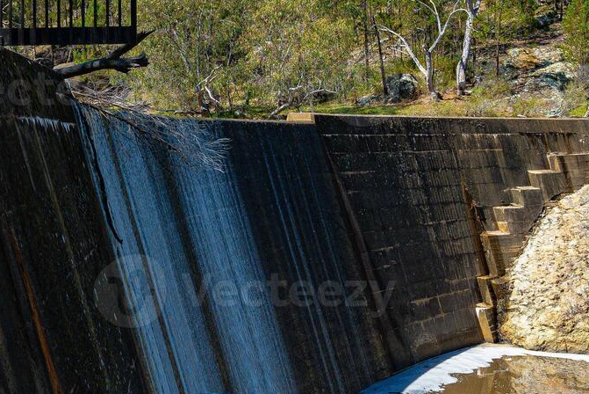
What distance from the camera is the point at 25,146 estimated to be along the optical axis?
15.7 ft

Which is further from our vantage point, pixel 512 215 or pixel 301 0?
pixel 301 0

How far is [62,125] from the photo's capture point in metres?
5.89

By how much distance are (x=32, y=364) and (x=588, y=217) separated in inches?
655

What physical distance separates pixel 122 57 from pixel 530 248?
13821mm

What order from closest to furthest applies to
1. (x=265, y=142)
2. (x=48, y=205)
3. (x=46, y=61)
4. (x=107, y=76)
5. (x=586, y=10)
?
(x=48, y=205)
(x=46, y=61)
(x=265, y=142)
(x=107, y=76)
(x=586, y=10)

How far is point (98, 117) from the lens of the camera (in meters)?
7.13

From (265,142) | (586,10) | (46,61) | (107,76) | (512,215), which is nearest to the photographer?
(46,61)

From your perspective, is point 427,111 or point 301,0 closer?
point 301,0

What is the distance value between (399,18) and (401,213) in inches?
916

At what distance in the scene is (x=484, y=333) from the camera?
1778cm

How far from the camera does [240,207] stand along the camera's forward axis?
440 inches

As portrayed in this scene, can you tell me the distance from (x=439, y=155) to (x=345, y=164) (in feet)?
10.9

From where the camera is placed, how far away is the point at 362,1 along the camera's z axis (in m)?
37.5

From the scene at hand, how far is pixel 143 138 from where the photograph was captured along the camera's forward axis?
334 inches

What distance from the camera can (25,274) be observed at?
412 centimetres

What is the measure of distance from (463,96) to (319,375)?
25852mm

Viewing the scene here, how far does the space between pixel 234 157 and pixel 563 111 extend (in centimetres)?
2400

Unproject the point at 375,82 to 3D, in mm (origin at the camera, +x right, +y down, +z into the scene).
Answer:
(3226, -4632, 38335)

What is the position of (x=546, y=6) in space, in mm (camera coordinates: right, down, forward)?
(11817, -9008, 45482)

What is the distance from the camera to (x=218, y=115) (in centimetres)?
2591

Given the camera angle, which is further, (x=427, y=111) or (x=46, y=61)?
(x=427, y=111)

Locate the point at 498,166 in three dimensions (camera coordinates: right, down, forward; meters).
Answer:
(3.97, -0.62, 19.11)
